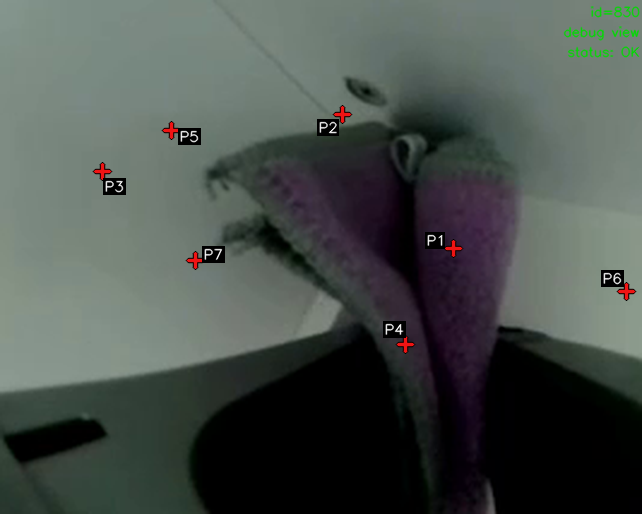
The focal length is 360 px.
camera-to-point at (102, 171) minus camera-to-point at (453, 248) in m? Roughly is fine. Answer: The point at (102, 171) is farther by 0.04 metres.
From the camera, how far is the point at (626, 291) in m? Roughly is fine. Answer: Roughly 0.09 metres.
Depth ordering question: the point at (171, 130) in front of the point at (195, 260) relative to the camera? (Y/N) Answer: Y
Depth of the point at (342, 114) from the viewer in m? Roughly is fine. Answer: 0.14 metres or so.
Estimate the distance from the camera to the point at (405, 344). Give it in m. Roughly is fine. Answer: 0.07 metres or so.
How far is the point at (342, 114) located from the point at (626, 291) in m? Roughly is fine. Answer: I'd say 0.12 metres.
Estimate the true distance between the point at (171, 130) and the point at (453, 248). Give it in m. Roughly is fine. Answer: Best guess: 0.09 metres.
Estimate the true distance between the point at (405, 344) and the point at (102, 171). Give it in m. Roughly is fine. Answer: 0.10 metres
